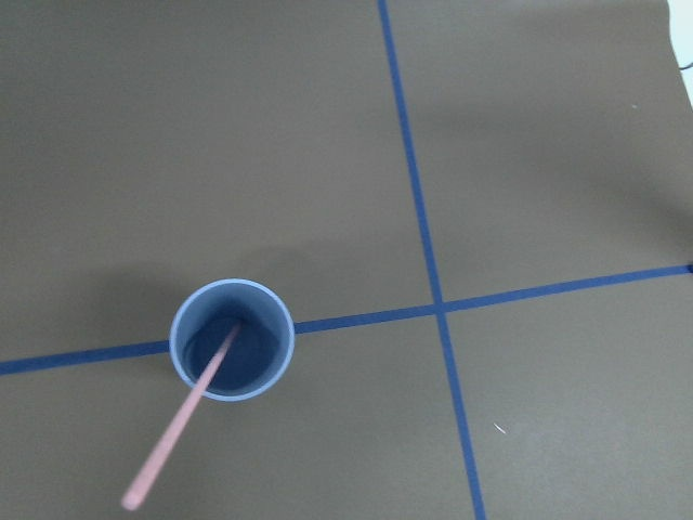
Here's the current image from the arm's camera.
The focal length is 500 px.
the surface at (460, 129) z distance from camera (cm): 53.3
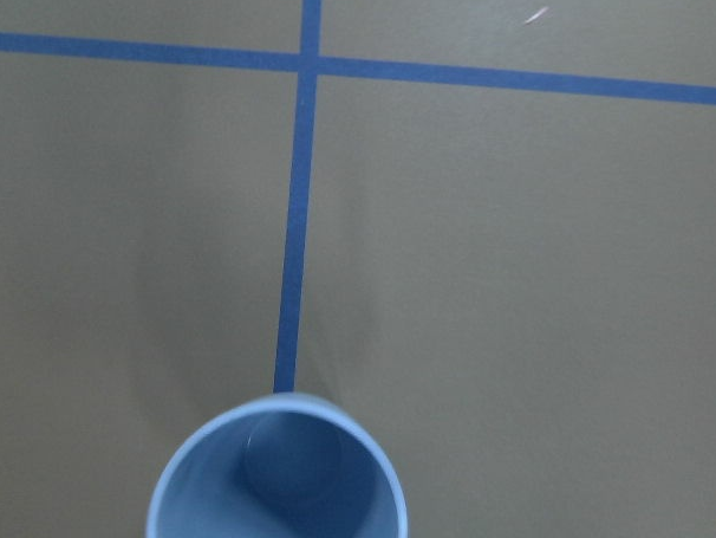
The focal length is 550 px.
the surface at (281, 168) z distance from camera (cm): 28.1
